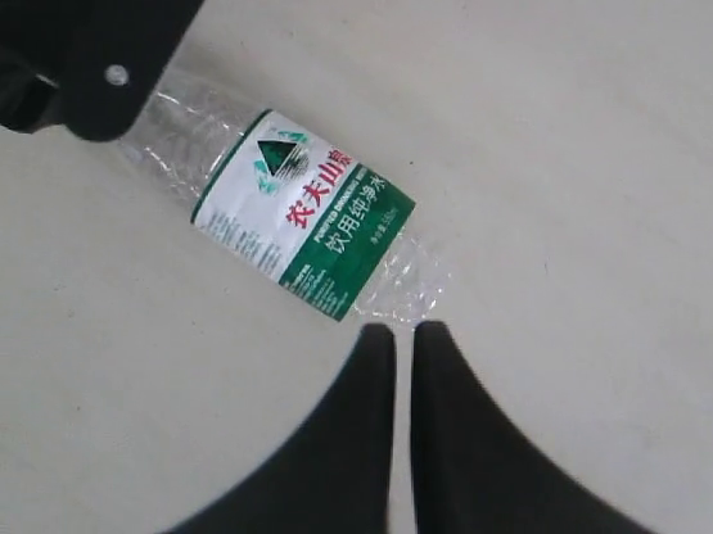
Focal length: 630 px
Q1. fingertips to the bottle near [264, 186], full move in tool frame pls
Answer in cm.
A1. Go 6.8 centimeters left, 2.9 centimeters down and 19.0 centimeters forward.

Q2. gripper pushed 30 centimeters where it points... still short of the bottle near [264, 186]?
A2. No

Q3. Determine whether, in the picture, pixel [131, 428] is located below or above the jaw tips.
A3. Pixel [131, 428] appears below the jaw tips in the picture.

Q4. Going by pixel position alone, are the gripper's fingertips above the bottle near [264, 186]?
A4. No.

